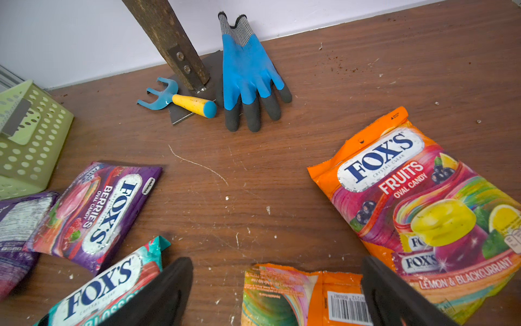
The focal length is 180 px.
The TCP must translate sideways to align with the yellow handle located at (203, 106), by 10.5 cm to the left.
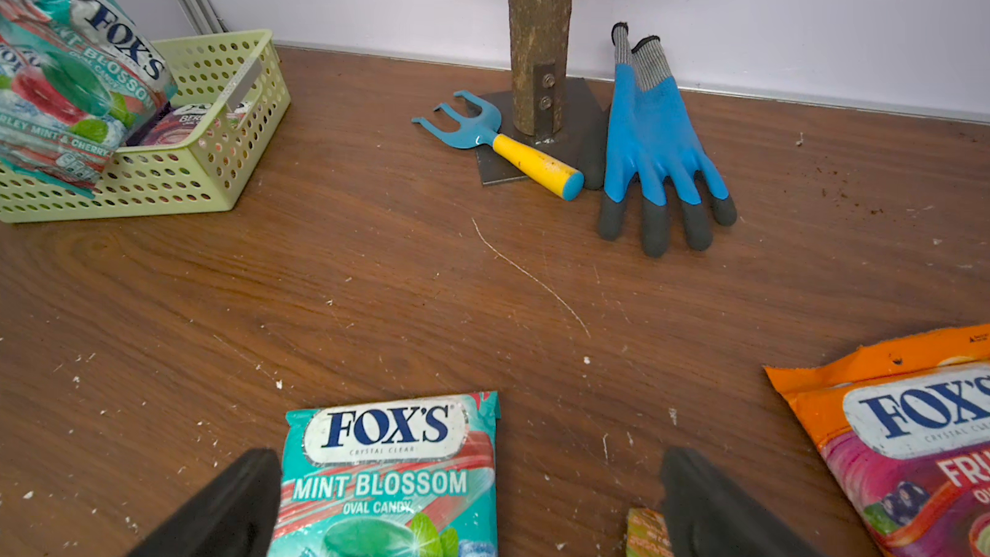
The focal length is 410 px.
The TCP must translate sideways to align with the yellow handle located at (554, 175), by 8.6 cm to the right.
